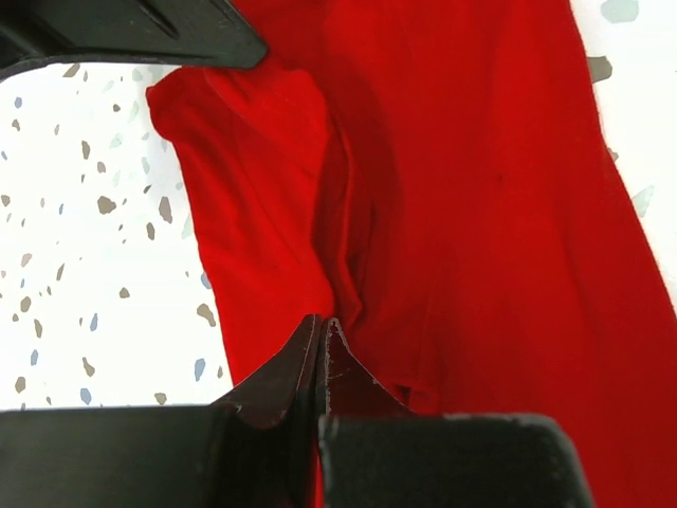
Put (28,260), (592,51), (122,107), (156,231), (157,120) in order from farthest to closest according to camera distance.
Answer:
(28,260)
(122,107)
(156,231)
(157,120)
(592,51)

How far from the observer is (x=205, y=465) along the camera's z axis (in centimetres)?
3.2

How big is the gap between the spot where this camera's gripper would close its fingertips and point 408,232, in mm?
68

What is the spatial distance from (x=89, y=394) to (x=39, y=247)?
0.145 metres

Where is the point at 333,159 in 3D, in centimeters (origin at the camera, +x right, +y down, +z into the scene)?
(-0.6, -4.8, 20.0)

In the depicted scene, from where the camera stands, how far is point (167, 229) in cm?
28.4

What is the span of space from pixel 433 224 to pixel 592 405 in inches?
3.78

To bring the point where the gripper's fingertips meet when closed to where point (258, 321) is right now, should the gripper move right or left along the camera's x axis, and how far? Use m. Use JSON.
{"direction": "left", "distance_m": 0.040}

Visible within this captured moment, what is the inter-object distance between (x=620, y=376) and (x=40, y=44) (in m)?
0.244

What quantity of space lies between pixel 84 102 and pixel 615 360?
411 mm

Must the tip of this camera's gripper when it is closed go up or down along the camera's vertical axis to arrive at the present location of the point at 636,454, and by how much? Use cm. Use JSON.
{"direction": "down", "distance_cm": 4.8}

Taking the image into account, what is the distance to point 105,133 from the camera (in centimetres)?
32.7

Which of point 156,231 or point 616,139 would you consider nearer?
point 616,139

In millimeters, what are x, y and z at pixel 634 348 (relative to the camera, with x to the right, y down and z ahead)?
(106, 33, 150)

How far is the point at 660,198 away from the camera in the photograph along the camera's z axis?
15.4 cm

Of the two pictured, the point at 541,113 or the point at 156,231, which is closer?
the point at 541,113

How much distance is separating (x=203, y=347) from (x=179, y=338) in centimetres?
2.3

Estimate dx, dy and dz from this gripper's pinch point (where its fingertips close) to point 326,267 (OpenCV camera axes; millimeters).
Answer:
(-1, -20, 56)

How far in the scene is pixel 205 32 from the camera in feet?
0.537

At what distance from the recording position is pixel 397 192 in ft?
0.641

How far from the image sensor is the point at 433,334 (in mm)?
186

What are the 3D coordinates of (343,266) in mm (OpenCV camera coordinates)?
(-1, 4, 198)

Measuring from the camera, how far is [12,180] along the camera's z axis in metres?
0.394

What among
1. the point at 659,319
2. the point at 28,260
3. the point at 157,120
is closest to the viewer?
the point at 659,319

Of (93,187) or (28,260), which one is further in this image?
(28,260)

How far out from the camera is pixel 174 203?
282 mm

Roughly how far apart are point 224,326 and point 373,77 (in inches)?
6.17
